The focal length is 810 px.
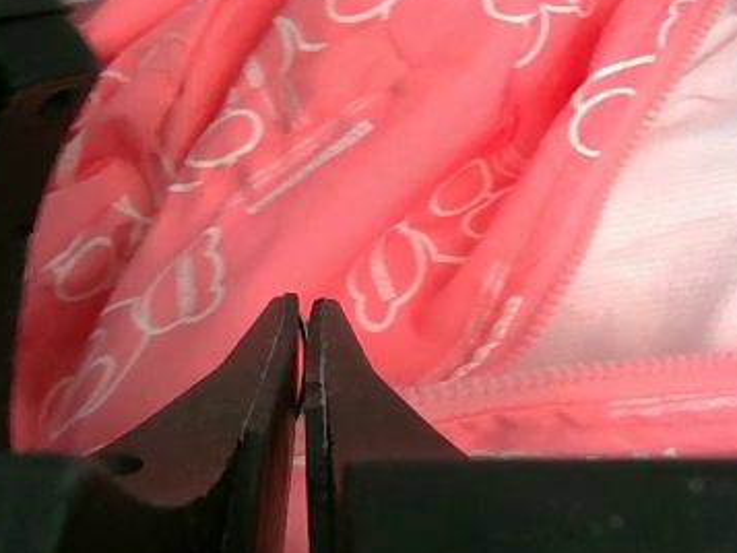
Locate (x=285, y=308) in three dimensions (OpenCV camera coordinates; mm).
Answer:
(-14, 5, 136)

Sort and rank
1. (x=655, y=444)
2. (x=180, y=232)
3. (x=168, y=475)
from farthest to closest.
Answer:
1. (x=180, y=232)
2. (x=655, y=444)
3. (x=168, y=475)

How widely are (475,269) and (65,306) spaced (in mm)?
130

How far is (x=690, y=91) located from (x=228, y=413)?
7.63 inches

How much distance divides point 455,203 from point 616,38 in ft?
0.226

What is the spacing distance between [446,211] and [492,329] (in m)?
0.048

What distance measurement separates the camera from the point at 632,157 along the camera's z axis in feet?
0.753

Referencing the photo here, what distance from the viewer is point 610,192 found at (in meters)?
0.223

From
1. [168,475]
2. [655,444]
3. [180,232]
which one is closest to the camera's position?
[168,475]

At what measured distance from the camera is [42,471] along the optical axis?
0.032 metres

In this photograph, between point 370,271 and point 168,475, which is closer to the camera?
point 168,475

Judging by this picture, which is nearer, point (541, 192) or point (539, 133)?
point (541, 192)

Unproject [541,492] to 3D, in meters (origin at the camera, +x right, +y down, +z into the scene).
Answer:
(0.007, 0.009, 0.033)

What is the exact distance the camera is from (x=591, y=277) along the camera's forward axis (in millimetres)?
221

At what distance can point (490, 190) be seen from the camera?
0.249m

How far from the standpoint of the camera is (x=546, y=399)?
19.9 centimetres

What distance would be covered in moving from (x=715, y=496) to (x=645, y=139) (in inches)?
8.41

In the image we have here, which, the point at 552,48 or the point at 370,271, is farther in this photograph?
the point at 552,48

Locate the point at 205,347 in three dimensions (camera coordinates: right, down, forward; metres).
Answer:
(-0.040, 0.017, 0.200)

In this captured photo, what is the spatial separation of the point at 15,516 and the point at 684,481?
1.05 inches

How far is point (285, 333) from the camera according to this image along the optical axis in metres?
0.122

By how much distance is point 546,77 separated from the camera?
25.5 centimetres

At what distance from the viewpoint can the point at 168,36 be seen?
0.254 m
